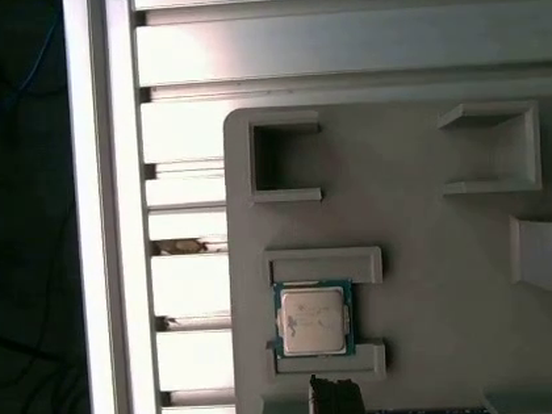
The z-distance from the camera to the cpu at (x=312, y=318) is two hundred forty-eight millimetres.
The Euclidean distance from the cpu at (x=312, y=318) to the grey holder plate at (x=444, y=276) measures seventy millimetres.
The point at (x=249, y=362) and the point at (x=364, y=70) sit about one hundred sixty millimetres from each other.
Going straight from the point at (x=383, y=139) to the point at (x=69, y=192) covers one thousand three millimetres.
The Euclidean distance from the point at (x=40, y=51) to the point at (x=338, y=63) measures one thousand forty-eight millimetres.
Comparing the grey holder plate at (x=444, y=276) and the point at (x=40, y=51), the smaller distance from the camera belongs to the grey holder plate at (x=444, y=276).
The range from the camera to the point at (x=383, y=139) is two hundred fifty-six millimetres.
Seen from the camera, of the point at (x=0, y=260) and the point at (x=364, y=70) the further one is the point at (x=0, y=260).
